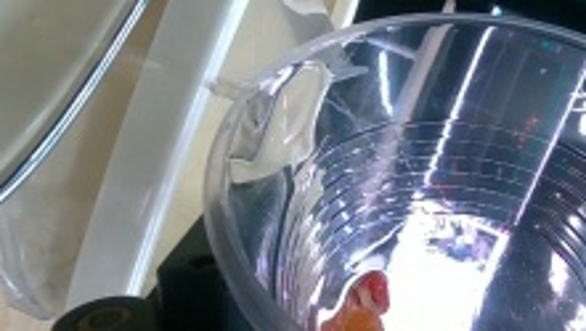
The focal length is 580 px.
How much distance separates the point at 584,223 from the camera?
0.113 m

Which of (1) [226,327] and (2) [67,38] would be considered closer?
(1) [226,327]

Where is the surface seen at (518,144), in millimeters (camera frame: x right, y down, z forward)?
(49, -5, 120)

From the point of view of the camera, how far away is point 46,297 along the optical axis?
7.04 inches

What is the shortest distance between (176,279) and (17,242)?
0.117 m

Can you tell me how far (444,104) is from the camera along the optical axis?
0.120 meters

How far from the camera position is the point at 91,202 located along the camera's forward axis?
0.170 m

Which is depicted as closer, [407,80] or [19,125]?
[407,80]

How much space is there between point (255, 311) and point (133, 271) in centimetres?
10.8

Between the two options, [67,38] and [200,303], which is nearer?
[200,303]

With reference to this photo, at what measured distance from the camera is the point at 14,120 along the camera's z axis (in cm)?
13.7

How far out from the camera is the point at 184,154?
0.162 metres

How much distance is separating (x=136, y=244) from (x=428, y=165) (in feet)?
0.275

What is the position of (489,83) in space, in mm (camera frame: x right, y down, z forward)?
(41, -17, 115)

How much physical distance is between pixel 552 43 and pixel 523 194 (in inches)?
1.49

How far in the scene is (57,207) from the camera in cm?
17.1

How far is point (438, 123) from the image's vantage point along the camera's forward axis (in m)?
0.122

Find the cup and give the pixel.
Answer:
(494, 226)
